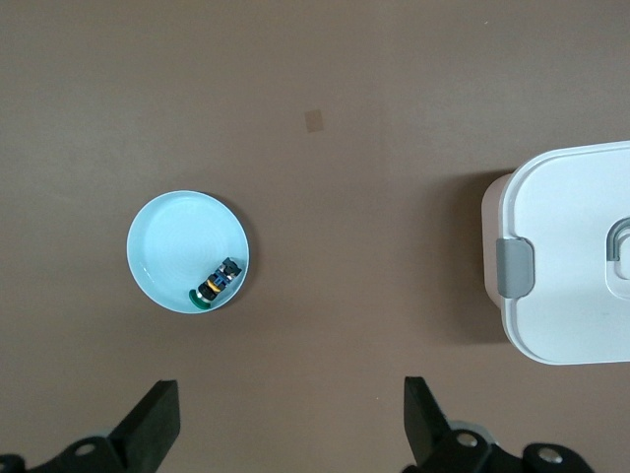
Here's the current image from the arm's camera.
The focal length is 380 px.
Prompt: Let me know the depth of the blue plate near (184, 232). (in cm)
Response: 57.3 cm.

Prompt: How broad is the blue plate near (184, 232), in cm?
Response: 18.3 cm.

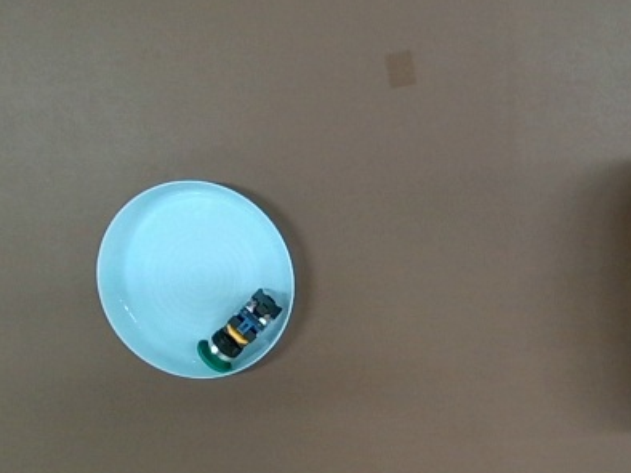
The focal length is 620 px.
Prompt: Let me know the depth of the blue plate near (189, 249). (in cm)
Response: 57.9 cm.

